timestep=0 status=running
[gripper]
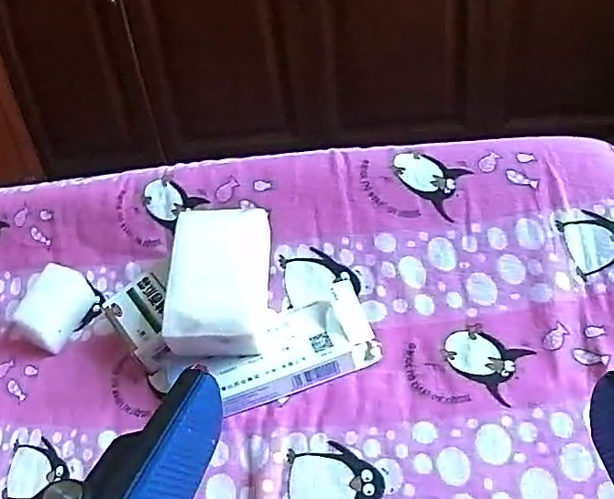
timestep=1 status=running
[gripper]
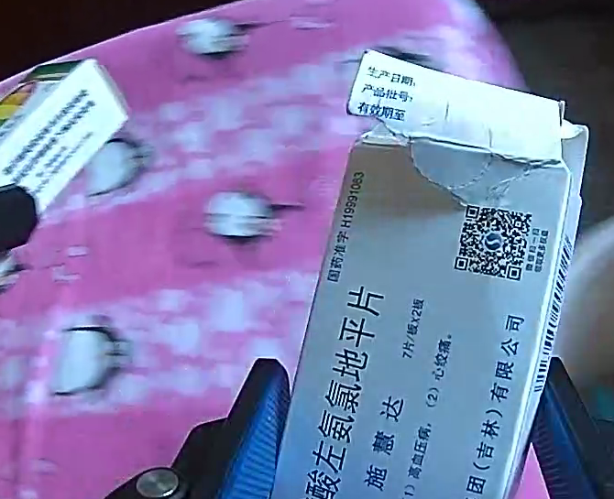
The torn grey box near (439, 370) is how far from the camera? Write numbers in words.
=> Ten centimetres
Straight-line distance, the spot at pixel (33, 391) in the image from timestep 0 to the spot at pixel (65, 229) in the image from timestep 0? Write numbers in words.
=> Fourteen centimetres
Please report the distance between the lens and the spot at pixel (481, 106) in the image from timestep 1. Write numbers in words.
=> Ten centimetres
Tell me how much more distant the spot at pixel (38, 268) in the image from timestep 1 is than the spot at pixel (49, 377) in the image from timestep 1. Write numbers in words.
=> Six centimetres
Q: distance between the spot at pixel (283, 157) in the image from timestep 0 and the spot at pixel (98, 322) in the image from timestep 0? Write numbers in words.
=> Nineteen centimetres
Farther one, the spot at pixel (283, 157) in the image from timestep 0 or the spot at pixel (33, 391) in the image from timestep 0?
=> The spot at pixel (283, 157) in the image from timestep 0
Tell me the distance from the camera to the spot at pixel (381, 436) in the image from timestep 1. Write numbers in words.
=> Ten centimetres
